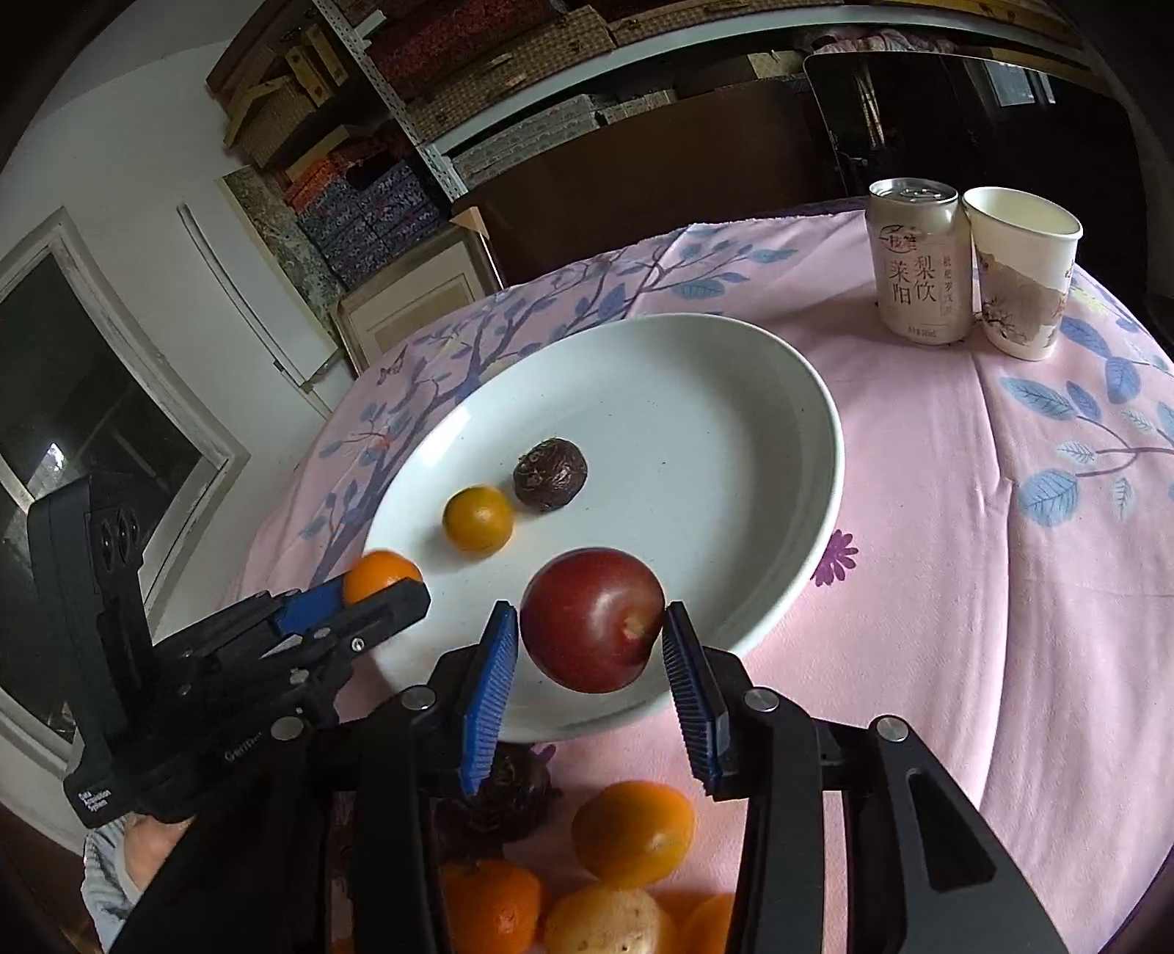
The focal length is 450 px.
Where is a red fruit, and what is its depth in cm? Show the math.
Pixel: (593, 607)
Endpoints: (563, 685), (616, 550)
Size in the image = √((616 − 563)² + (685 − 550)²) = 145 px
Physical size ≈ 3.9 cm
Distance = focal length × physical size / size in the image = 450 × 3.9 / 145 = 12.1 cm
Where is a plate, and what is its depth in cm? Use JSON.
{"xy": [706, 435], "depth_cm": 22.5}
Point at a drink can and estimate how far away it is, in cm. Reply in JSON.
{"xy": [919, 227], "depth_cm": 15.0}
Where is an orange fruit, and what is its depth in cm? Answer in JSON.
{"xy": [633, 833], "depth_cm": 10.3}
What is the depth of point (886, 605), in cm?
13.8
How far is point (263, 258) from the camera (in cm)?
102.7
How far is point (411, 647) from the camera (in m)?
0.193
